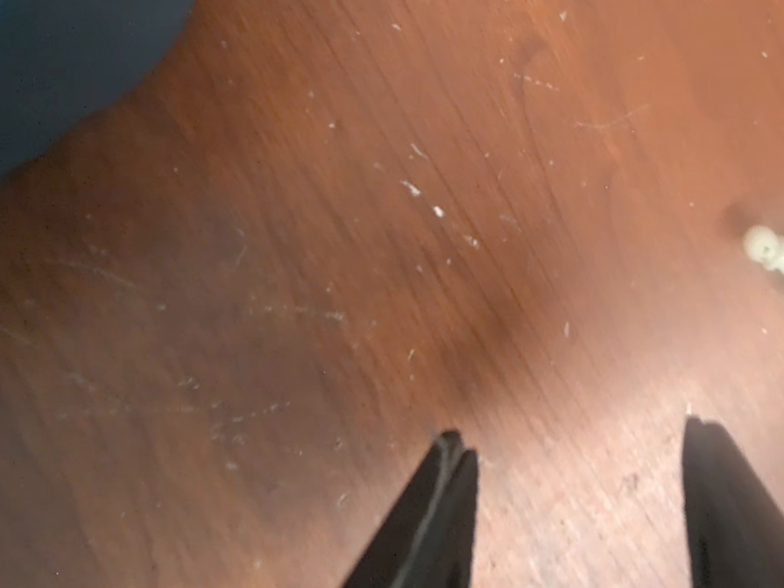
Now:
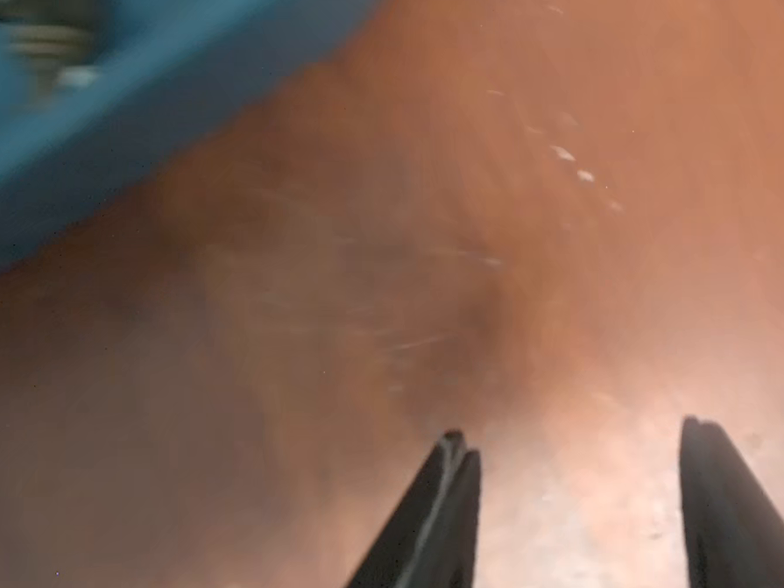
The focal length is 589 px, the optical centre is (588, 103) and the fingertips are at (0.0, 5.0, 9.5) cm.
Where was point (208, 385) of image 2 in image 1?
[8, 483]
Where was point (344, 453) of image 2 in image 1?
[174, 544]
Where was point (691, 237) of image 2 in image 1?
[558, 270]
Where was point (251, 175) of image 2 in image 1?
[45, 242]
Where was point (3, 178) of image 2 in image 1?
out of view
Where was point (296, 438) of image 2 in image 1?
[117, 532]
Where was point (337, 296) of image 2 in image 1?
[156, 369]
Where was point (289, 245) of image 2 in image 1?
[94, 317]
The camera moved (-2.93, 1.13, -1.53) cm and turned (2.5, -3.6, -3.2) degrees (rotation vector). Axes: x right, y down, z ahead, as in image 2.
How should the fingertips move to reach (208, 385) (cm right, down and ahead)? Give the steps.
Same point in image 1: (8, 483)
Lens distortion: small
With the camera's turn undone = (8, 483) rotated by (-2.5, 3.6, 3.2) degrees = (43, 465)
Shift in x = 43 - 208 = -165 px
Pixels from centre = 43 - 588 = -545 px
Depth = (focal length * move right - pixels from centre * move ahead) / shift = (589 * (-2.93) - (-545) * (-1.53)) / (-165) = (-1725.77 - 833.85) / (-165) = -2559.62 / (-165) = 15.5 cm
Right of the camera ≈ -10.0 cm
Down from the camera ≈ 7.0 cm
Offset = (right, down, depth) - fingertips = (-10.0, 7.0, 15.5) - (0.0, 5.0, 9.5) = (-10.0, 2.0, 6.0) cm
Would the fingertips close on that exact spot? no
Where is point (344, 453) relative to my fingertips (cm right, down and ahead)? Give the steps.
Same point in image 1: (174, 544)
Lens distortion: small
With the camera's turn undone = (174, 544) rotated by (-2.5, 3.6, 3.2) degrees = (191, 542)
Shift in x = 191 - 344 = -153 px
Pixels from centre = 191 - 588 = -397 px
Depth = (focal length * move right - pixels from centre * move ahead) / shift = (589 * (-2.93) - (-397) * (-1.53)) / (-153) = (-1725.77 - 607.41) / (-153) = -2333.18 / (-153) = 15.2 cm
Right of the camera ≈ -6.3 cm
Down from the camera ≈ 8.4 cm
Offset = (right, down, depth) - fingertips = (-6.3, 8.4, 15.2) - (0.0, 5.0, 9.5) = (-6.3, 3.4, 5.7) cm
Would the fingertips close on that exact spot? no
